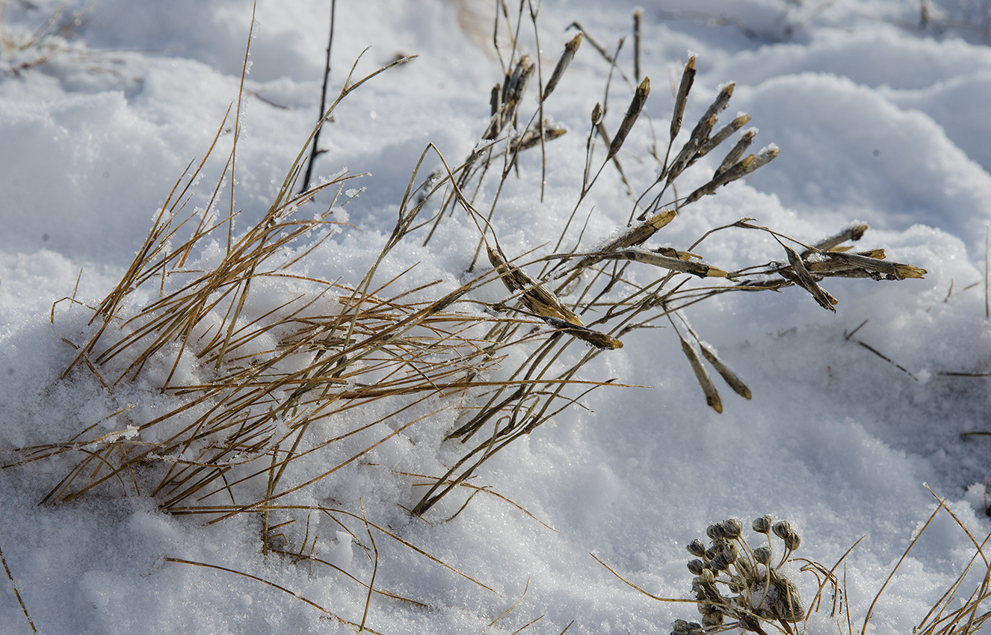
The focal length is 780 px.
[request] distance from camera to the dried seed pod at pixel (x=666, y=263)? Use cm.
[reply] 16.0 cm
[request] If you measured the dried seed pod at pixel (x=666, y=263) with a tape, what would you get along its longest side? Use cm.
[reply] 2.7 cm
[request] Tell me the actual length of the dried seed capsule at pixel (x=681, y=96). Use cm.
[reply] 2.2 cm
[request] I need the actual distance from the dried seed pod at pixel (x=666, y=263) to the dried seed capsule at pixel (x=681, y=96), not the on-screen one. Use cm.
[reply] 6.0 cm
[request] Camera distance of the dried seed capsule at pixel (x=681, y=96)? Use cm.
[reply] 19.7 cm
